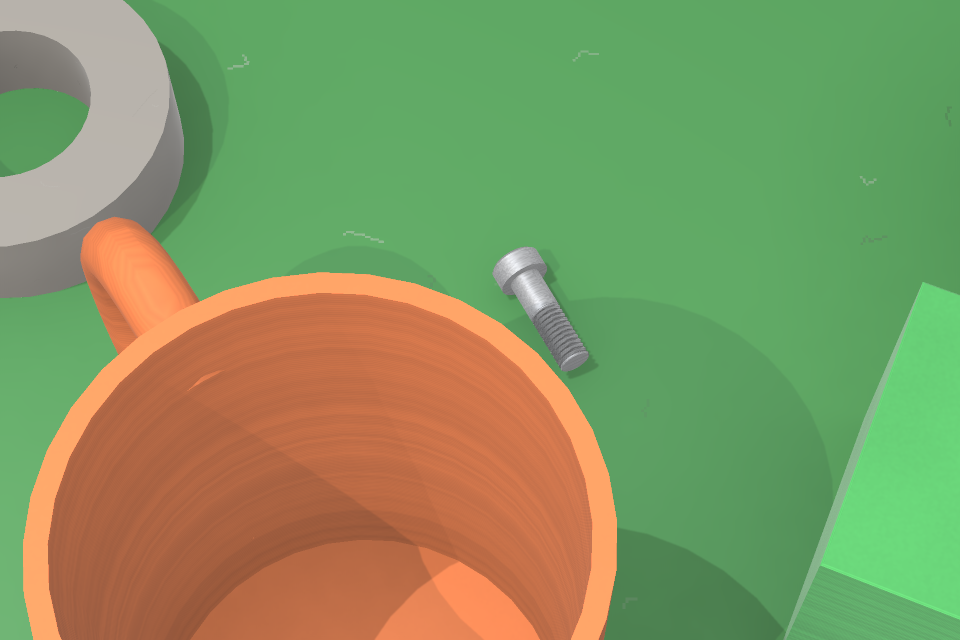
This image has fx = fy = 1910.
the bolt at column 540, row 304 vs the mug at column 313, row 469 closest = the mug
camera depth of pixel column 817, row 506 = 334 mm
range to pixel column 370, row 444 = 290 mm
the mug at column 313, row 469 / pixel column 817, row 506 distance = 93 mm
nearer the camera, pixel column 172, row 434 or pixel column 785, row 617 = pixel column 172, row 434
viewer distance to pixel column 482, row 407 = 263 mm
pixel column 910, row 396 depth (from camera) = 286 mm
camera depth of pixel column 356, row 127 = 370 mm
